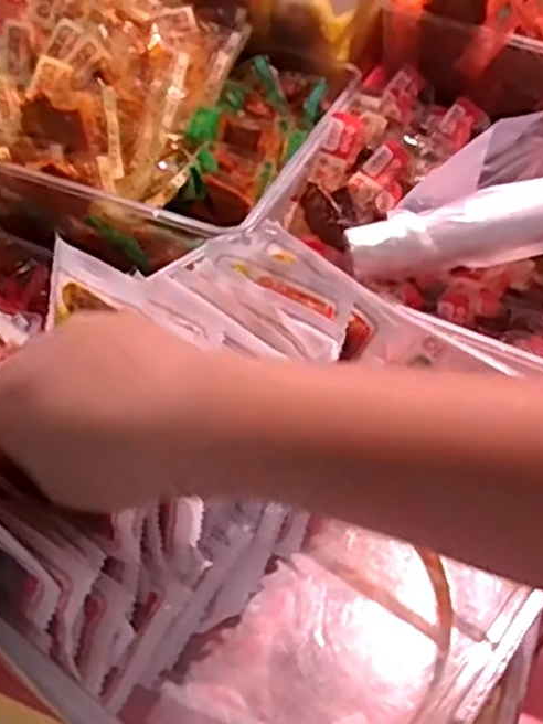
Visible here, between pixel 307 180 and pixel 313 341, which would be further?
pixel 307 180

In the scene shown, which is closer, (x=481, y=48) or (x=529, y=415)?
(x=529, y=415)

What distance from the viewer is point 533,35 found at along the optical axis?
73.6 centimetres

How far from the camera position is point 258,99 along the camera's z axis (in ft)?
2.63

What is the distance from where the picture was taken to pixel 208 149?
2.373ft

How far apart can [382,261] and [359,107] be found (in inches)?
6.35

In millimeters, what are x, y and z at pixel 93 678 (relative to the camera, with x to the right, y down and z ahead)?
(-86, 154, 398)

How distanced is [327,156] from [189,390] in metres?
0.52

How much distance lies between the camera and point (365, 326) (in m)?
0.51

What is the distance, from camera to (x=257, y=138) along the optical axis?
2.472ft

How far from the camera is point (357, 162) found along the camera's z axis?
2.405ft

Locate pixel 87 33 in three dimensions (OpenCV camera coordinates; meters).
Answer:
(-0.158, -0.285, 0.718)

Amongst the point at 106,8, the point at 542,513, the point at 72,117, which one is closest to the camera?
the point at 542,513

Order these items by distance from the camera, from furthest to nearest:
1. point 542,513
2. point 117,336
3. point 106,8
point 106,8, point 117,336, point 542,513

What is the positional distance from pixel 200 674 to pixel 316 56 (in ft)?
2.03

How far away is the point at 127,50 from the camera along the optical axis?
731 millimetres

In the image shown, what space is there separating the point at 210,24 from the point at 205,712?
0.63 meters

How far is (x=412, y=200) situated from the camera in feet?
2.24

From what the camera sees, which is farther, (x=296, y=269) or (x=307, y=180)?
(x=307, y=180)

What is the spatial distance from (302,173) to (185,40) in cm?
18.2

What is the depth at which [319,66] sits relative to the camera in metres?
0.84

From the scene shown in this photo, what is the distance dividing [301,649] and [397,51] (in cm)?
57.5

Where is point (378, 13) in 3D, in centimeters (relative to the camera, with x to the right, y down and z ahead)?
(10.5, -34.1, 79.0)
